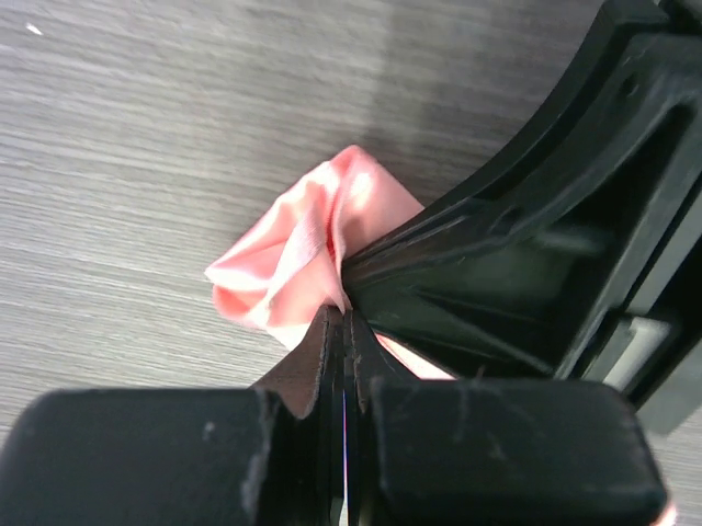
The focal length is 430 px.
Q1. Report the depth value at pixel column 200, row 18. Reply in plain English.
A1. 13.8 cm, roughly.

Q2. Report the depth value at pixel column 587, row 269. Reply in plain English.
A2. 9.6 cm, roughly.

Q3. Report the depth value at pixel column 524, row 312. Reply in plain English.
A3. 11.9 cm, roughly.

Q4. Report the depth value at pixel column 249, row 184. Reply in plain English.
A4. 16.2 cm, roughly.

